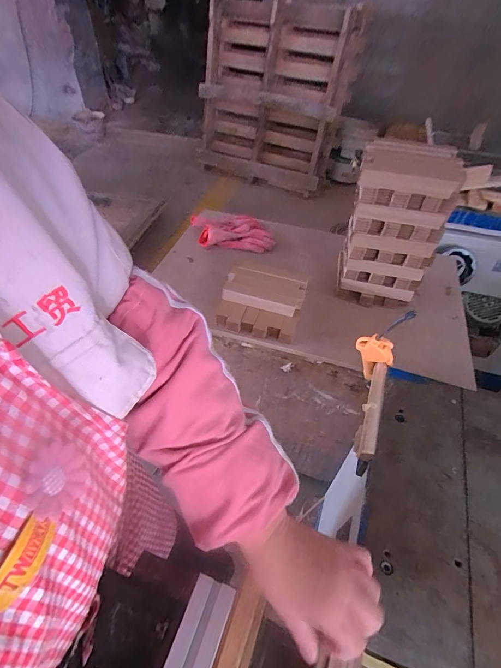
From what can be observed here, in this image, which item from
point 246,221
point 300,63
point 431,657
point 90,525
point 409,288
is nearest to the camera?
point 90,525

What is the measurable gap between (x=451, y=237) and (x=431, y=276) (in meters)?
0.30

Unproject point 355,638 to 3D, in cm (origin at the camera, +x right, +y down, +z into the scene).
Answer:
(8.7, 25.3, 28.4)

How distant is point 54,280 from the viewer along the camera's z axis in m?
0.19

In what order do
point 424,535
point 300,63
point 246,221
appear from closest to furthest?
point 424,535 → point 246,221 → point 300,63

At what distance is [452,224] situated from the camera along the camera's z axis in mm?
989

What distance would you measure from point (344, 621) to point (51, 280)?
34.2cm

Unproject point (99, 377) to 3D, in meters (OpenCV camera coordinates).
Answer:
(-0.094, 0.027, 0.213)

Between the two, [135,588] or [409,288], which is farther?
[409,288]

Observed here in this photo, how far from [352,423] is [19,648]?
0.77 m

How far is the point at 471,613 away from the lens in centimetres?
35.7

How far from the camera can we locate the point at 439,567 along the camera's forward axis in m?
0.38

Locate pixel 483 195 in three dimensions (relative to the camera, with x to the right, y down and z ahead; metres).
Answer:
(0.626, -0.372, 0.920)

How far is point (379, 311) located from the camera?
30.85 inches

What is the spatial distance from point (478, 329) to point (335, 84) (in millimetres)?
1967

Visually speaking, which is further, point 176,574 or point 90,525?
point 176,574

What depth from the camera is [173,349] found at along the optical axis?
0.949 ft

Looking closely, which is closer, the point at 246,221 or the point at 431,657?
the point at 431,657

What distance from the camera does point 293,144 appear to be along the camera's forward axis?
2.53 meters

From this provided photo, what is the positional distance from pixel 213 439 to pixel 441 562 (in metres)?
0.31

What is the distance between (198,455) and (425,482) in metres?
0.32

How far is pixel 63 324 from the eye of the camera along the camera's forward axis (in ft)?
0.64

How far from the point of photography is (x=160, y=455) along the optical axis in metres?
0.31
